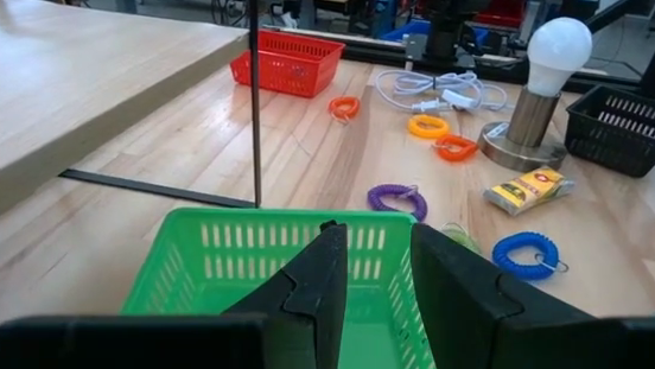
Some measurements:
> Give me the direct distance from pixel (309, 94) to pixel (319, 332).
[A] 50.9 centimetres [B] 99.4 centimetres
A
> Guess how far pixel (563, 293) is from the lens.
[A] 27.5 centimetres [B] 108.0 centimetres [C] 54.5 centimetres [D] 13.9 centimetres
A
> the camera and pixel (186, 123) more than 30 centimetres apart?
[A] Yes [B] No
A
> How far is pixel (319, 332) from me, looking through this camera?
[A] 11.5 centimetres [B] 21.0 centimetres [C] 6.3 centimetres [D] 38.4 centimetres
C
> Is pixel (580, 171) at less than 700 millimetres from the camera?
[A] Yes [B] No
A
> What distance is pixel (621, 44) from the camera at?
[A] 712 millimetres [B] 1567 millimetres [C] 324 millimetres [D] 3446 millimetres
D
